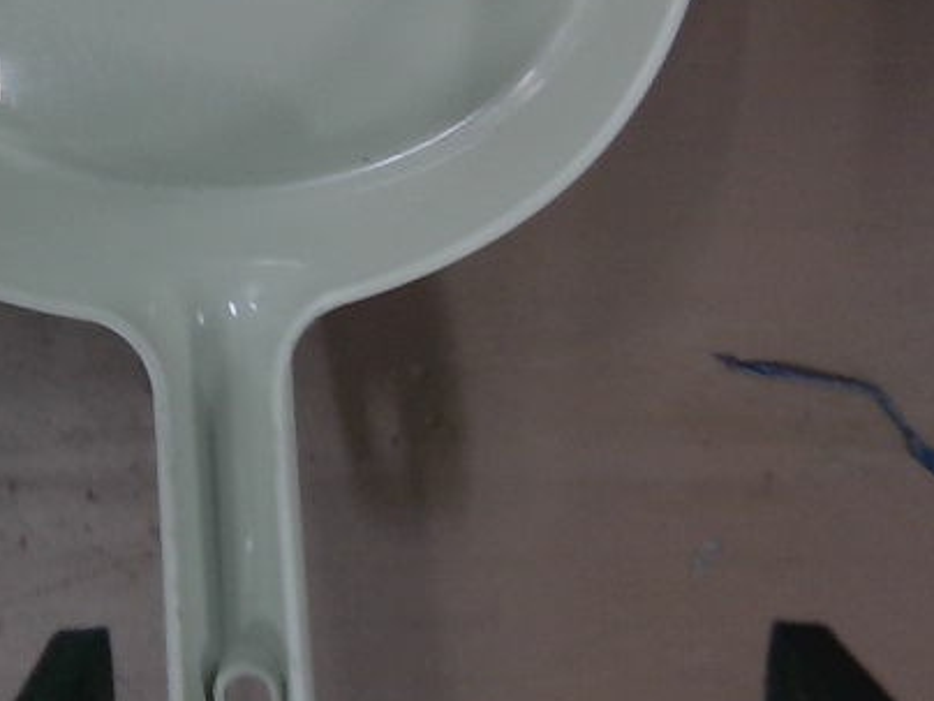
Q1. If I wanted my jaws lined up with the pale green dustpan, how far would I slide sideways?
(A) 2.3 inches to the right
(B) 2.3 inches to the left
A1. (B)

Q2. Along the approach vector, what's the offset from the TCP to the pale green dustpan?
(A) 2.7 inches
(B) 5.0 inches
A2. (B)

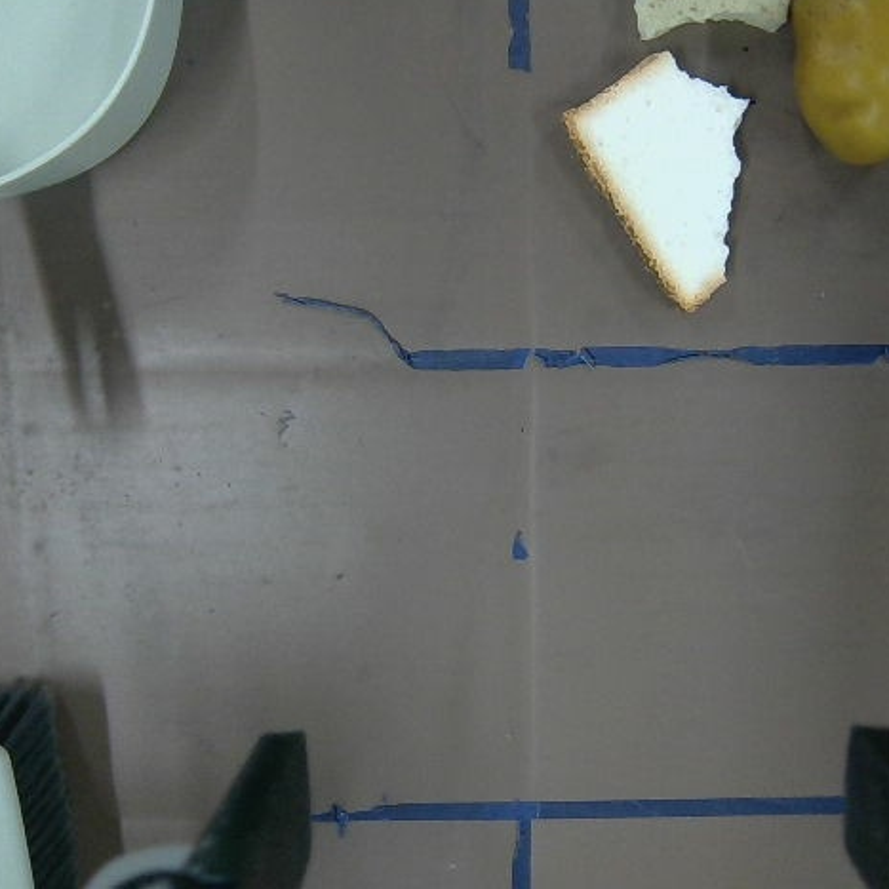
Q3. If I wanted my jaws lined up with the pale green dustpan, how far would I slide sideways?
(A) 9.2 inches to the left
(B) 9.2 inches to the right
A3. (A)

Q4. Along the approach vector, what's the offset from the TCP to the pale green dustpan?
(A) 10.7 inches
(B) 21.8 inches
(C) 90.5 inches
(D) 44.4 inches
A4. (A)

